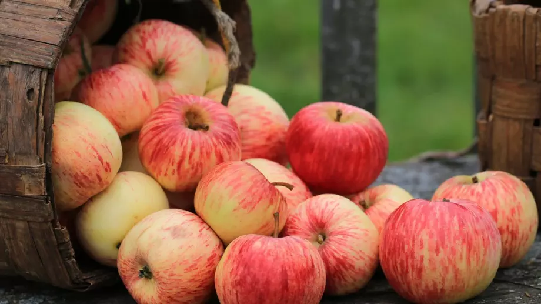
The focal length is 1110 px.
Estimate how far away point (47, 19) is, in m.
0.681
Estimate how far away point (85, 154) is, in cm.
70.1
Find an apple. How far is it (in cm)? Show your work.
Position in the image: (82, 154)
Edges: (78, 206), (85, 104)
Apparent size = √((85 − 78)² + (206 − 104)²) = 102 px
True size ≈ 6.4 cm
Depth = focal length × true size ÷ apparent size = 1110 × 6.4 ÷ 102 = 69.6 cm
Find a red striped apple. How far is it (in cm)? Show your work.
Position in the image: (439, 250)
Edges: (379, 254), (500, 247)
Apparent size = √((500 − 379)² + (254 − 247)²) = 121 px
True size ≈ 7.5 cm
Depth = focal length × true size ÷ apparent size = 1110 × 7.5 ÷ 121 = 68.8 cm
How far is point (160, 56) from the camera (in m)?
0.797
